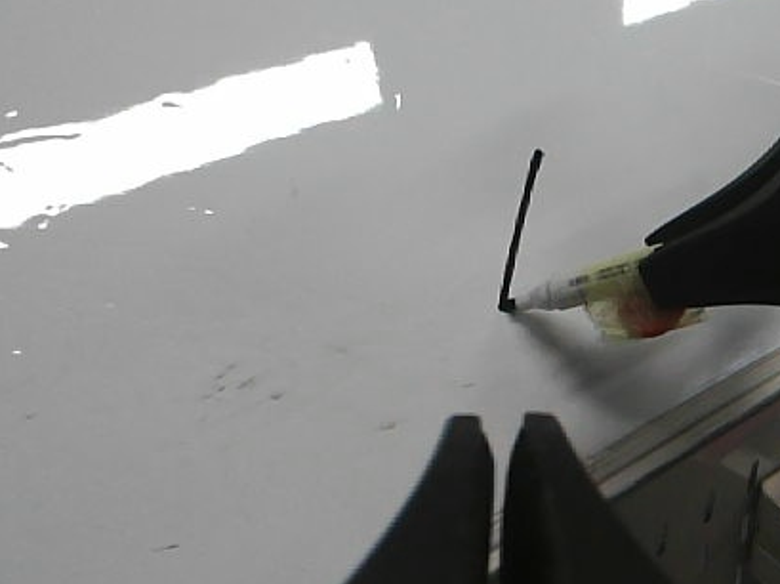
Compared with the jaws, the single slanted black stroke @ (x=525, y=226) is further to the right in the image.
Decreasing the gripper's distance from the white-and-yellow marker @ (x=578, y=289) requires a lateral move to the right.
